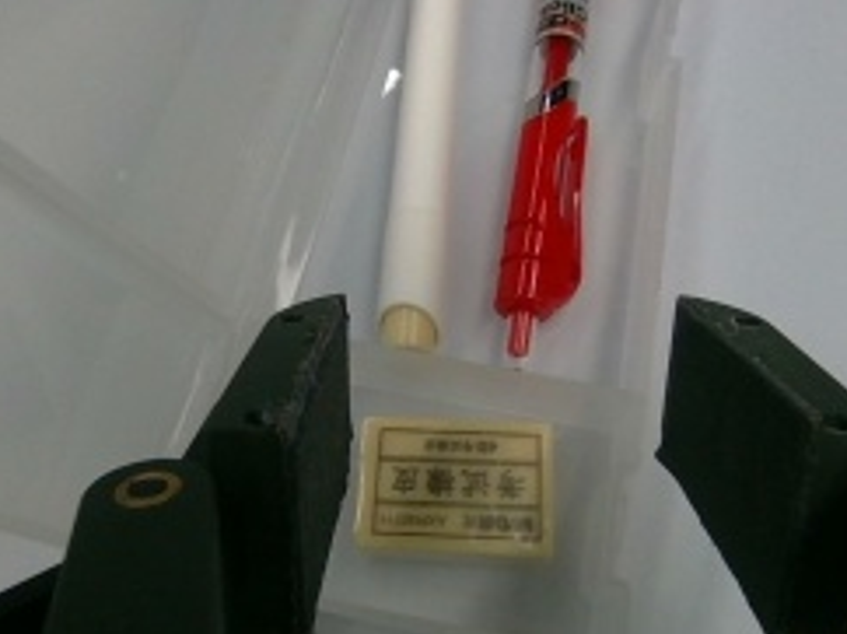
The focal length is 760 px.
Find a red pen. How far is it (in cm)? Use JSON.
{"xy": [540, 278], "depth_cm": 14.9}
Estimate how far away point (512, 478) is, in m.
0.131
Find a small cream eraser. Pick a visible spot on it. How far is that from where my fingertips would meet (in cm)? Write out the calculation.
Where the fingertips would meet: pixel (509, 355), depth ≈ 11.4 cm
Small cream eraser: pixel (456, 471), depth ≈ 13.1 cm
Forward = object depth − fingertip depth = 13.1 − 11.4 = 1.7 cm
Right of the fingertips ≈ -0.8 cm
Down from the fingertips ≈ 2.1 cm
Distance = √(forward² + right² + down²) = √(1.7² + (-0.8)² + 2.1²) = 2.8 cm
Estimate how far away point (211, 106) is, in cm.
18.3
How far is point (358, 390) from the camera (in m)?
0.151
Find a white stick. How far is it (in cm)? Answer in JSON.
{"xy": [411, 278], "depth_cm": 14.7}
